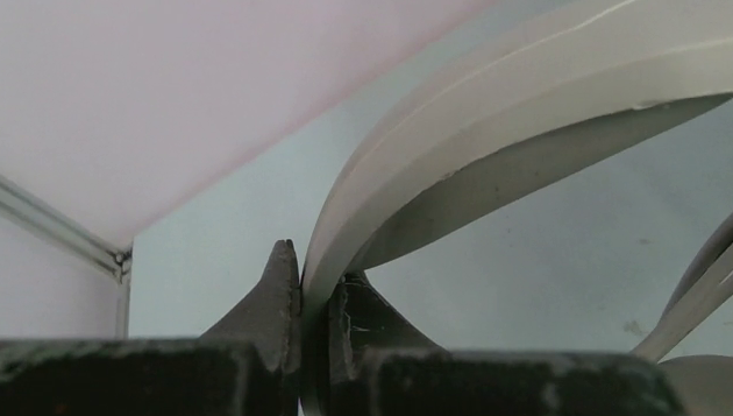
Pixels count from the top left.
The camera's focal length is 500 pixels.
Point column 121, row 15 vs point column 137, row 323, which is nearer the lens?

Of point column 121, row 15 and point column 137, row 323, nearest the camera position is point column 121, row 15.

I'd like to know which is nearer the camera: point column 422, row 132 or point column 102, row 182.

Comparing point column 422, row 132 and point column 102, row 182, the smaller distance from the camera belongs to point column 422, row 132.

Report the depth value at point column 109, row 34. (in centimeters)

Relative to the camera, point column 109, row 34 sits at a depth of 54.0 cm.

